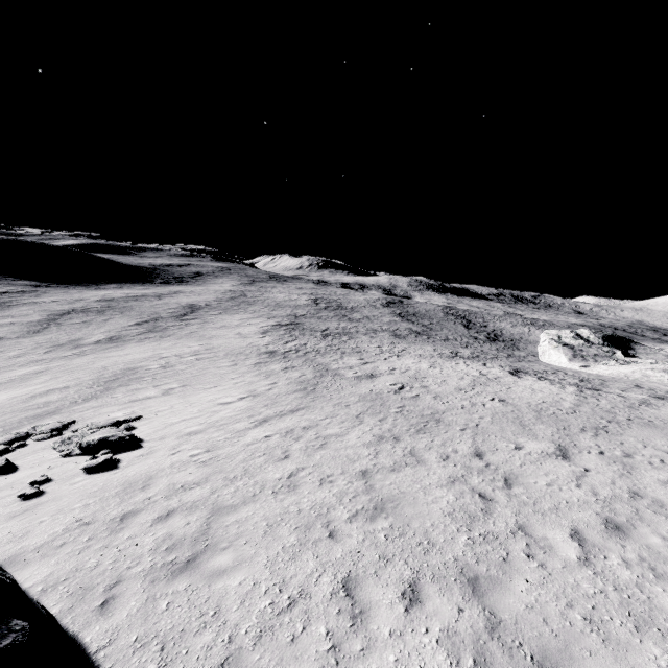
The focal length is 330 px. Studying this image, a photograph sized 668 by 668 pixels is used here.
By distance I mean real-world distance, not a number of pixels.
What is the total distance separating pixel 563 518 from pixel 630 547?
1195 millimetres

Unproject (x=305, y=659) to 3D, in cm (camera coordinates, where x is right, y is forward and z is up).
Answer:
(-40, 468, -455)

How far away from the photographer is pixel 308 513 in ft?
26.2

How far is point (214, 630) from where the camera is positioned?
5141mm

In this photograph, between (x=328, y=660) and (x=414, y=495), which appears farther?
(x=414, y=495)

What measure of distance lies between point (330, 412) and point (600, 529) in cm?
1041

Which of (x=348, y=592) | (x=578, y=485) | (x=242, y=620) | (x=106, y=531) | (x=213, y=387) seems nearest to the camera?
(x=242, y=620)

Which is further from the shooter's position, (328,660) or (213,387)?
(213,387)

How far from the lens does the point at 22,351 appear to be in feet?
120

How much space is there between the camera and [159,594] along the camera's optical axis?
5848 millimetres

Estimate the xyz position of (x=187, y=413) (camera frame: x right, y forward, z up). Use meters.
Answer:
(-7.37, 16.78, -4.01)

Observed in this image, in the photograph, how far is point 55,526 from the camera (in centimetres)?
813

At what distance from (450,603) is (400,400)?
1273 centimetres

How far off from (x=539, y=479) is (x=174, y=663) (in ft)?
30.8

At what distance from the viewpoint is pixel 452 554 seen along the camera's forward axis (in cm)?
654

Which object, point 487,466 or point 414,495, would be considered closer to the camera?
point 414,495

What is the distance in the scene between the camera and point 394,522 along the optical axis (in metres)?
7.53

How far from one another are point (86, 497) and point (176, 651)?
6539mm

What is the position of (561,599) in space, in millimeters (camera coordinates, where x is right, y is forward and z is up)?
(3754, 5523, -4393)

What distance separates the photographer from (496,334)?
6862cm

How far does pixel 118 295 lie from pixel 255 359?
179ft

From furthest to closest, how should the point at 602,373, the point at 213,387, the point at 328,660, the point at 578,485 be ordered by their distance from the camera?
the point at 602,373, the point at 213,387, the point at 578,485, the point at 328,660

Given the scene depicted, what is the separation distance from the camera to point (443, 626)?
506 centimetres
